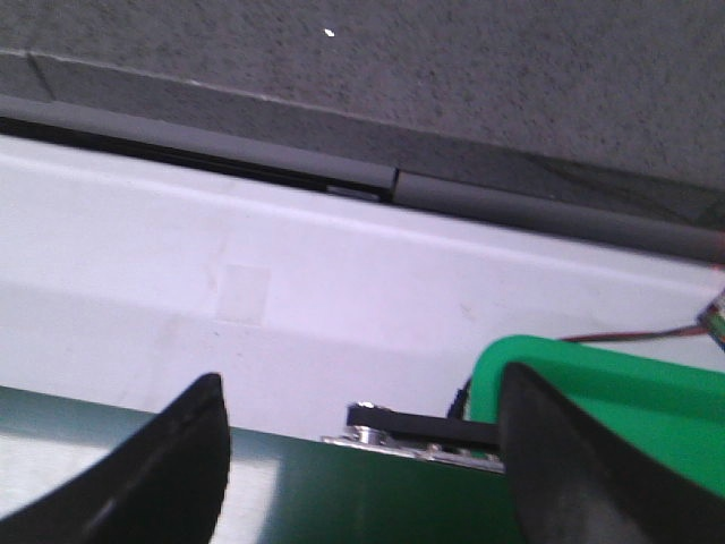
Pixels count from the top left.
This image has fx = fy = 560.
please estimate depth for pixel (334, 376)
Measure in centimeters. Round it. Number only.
35
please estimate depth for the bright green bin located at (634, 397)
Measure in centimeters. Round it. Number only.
35
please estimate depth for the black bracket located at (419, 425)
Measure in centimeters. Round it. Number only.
28
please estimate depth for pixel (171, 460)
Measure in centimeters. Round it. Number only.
8
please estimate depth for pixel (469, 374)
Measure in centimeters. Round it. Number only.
36
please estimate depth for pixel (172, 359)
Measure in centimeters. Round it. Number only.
34
